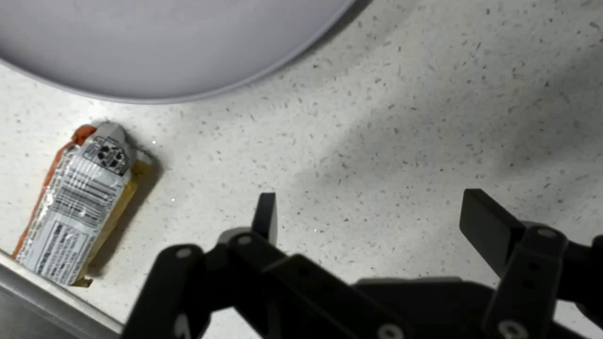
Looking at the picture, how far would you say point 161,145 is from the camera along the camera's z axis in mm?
198

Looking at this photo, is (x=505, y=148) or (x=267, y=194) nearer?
(x=267, y=194)

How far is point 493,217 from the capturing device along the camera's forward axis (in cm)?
13.4

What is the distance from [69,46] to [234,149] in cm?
9.5

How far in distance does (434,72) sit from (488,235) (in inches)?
3.19

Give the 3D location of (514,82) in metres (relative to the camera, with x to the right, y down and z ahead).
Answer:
(0.103, -0.043, 0.169)

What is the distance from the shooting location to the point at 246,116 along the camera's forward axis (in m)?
0.19

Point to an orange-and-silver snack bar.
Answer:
[77,207]

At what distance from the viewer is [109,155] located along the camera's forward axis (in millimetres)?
185

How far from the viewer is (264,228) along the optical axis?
0.420ft

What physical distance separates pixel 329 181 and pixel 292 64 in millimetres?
68

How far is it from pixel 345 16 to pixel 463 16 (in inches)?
2.11

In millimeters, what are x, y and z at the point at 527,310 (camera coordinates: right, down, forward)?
(50, 31, 77)

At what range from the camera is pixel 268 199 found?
14.8 centimetres

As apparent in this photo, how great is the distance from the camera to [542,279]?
3.54 inches

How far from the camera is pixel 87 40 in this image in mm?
170

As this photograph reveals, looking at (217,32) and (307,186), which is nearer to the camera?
(217,32)
